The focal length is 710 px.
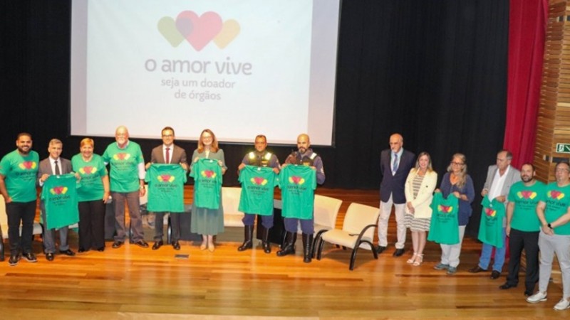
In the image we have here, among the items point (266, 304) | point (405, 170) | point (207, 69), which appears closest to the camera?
point (266, 304)

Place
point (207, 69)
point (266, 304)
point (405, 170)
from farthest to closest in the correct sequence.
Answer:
point (207, 69) > point (405, 170) > point (266, 304)

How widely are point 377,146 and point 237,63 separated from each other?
313 cm

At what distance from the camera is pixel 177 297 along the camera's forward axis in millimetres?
7430

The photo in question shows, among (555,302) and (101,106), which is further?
(101,106)

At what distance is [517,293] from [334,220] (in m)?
2.40

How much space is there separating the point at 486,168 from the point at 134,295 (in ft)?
17.8

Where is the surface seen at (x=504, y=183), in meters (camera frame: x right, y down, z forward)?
(2.53, 0.27, 8.20)

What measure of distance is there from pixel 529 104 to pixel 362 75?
489 centimetres

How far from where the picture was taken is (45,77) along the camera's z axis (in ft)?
43.3

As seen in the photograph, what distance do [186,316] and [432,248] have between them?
401 centimetres

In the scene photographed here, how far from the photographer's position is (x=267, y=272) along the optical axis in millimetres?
8367

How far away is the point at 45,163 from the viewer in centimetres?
838

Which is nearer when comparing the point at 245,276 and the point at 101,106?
the point at 245,276

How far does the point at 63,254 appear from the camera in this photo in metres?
8.76

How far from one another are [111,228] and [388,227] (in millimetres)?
4085

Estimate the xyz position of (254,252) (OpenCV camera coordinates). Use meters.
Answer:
(-0.40, 1.19, 9.13)

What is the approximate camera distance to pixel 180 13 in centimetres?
1229

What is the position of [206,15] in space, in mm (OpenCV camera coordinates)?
(-1343, -2495, 12281)

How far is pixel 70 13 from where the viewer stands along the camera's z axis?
41.0ft

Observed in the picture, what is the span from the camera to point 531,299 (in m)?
7.68

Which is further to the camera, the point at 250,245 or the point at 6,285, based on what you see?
the point at 250,245

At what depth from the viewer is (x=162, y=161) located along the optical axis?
905 cm
